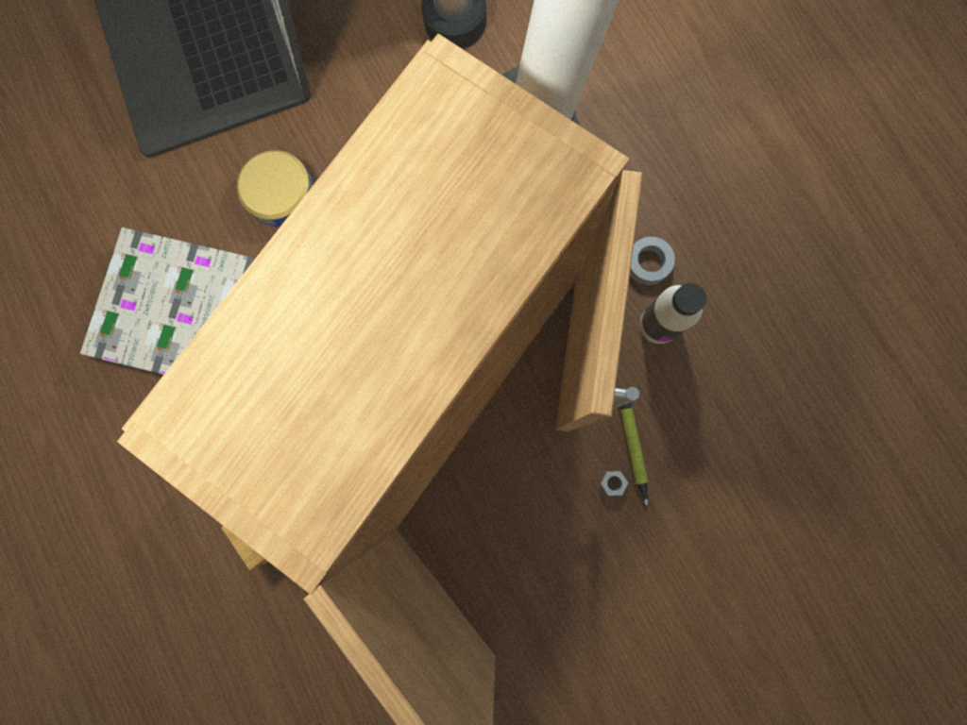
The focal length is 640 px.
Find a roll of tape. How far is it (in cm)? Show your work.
Pixel: (660, 251)
Opposite edges: (649, 284), (655, 237)
Size in the image = sqrt((655 - 649)^2 + (284 - 237)^2) = 47 px
Actual size ≈ 5.6 cm
Distance = focal length * actual size / size in the image = 640 * 5.6 / 47 = 76.3 cm
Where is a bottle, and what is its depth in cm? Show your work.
Pixel: (672, 312)
Opposite edges: (658, 297), (688, 328)
Size in the image = sqrt((688 - 658)^2 + (328 - 297)^2) = 43 px
Actual size ≈ 4.4 cm
Distance = focal length * actual size / size in the image = 640 * 4.4 / 43 = 65.5 cm
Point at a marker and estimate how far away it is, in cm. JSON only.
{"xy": [635, 448], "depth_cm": 71.5}
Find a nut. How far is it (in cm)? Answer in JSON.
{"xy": [619, 488], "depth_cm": 71.2}
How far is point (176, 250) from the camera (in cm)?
74.4
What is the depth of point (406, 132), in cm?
46.1
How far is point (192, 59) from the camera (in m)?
0.799
